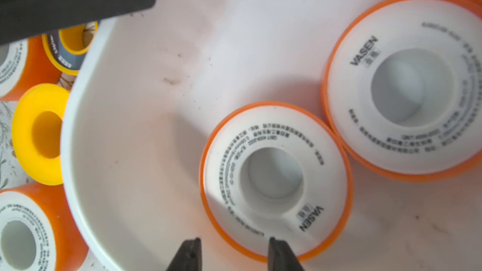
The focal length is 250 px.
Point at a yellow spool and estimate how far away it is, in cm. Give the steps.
Position in the image: (37, 122)
Edge pixels: (35, 179), (42, 83)
Size in pixels = √((42 − 35)² + (179 − 83)²) = 96 px
True size ≈ 5.6 cm
Depth = focal length × true size ÷ size in pixels = 250 × 5.6 ÷ 96 = 14.6 cm
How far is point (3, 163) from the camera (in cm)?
19.5
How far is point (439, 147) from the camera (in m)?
0.102
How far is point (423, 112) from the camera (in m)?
0.110
